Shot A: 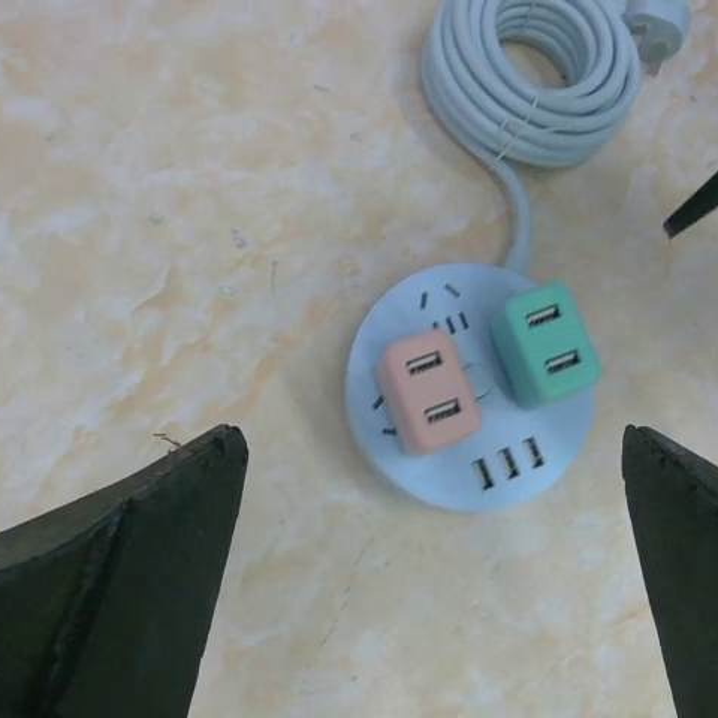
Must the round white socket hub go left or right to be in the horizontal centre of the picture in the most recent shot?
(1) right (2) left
2

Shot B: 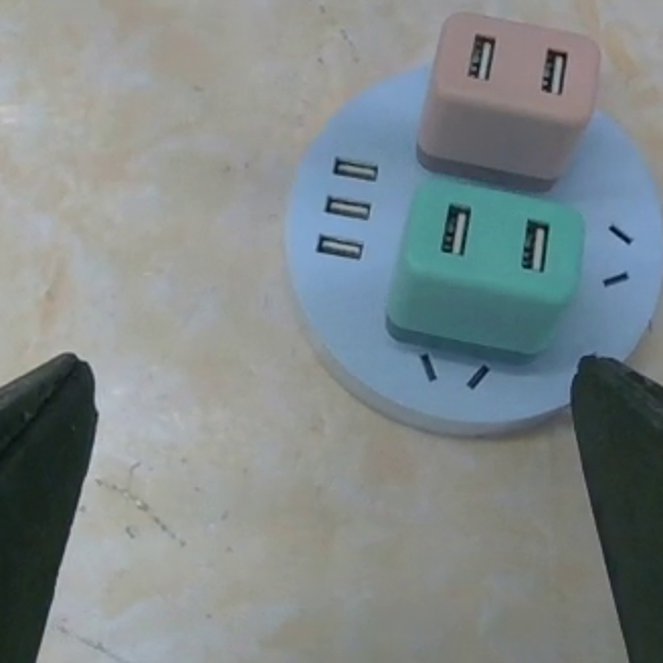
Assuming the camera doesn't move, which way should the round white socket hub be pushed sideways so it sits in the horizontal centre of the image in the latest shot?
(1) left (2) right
1

